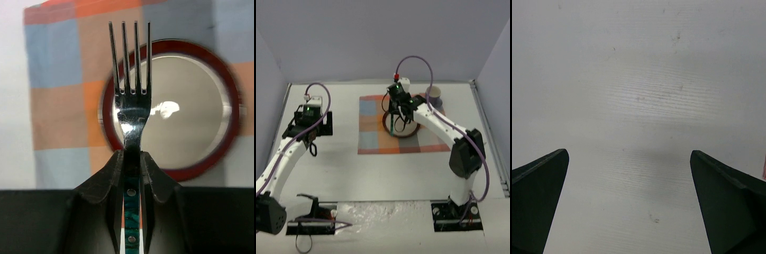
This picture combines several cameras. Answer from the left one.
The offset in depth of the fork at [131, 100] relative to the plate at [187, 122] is -17 cm.
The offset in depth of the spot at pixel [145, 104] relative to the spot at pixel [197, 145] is -17 cm.
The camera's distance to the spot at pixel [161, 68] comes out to 31 cm.
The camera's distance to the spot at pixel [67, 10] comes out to 33 cm.
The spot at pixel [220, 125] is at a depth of 29 cm.
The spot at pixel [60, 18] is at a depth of 34 cm.
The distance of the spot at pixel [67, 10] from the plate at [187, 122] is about 26 cm.
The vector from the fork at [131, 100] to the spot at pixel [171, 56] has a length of 20 cm.
